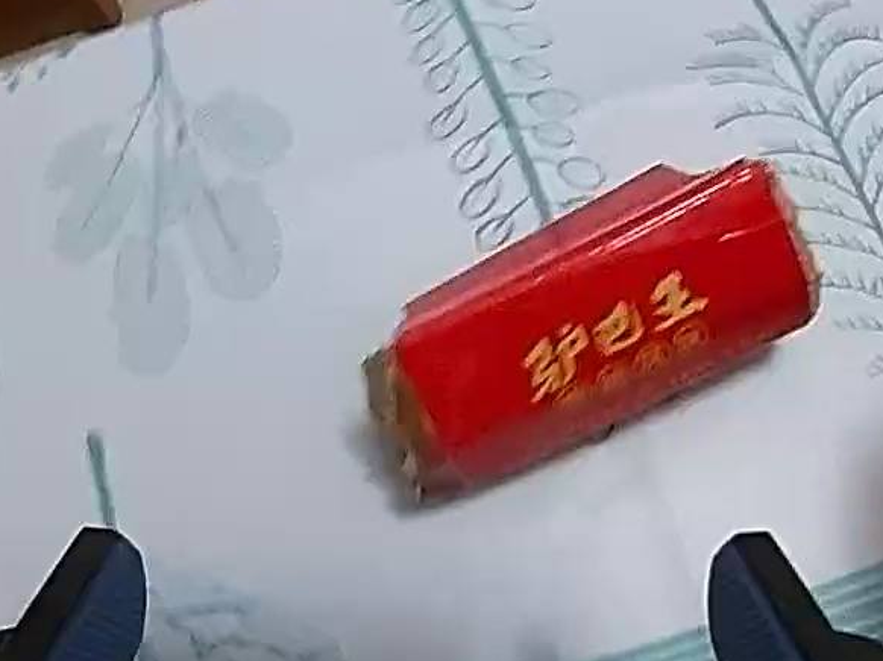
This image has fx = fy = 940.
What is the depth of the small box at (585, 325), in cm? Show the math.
Physical size: about 4.8 cm
Endpoints: (539, 228), (631, 422)
Apparent size = sqrt((631 - 539)^2 + (422 - 228)^2) = 215 px
Depth = focal length * physical size / apparent size = 940 * 4.8 / 215 = 21.0 cm
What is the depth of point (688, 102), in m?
0.26
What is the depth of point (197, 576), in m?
0.23
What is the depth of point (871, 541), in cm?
20.7
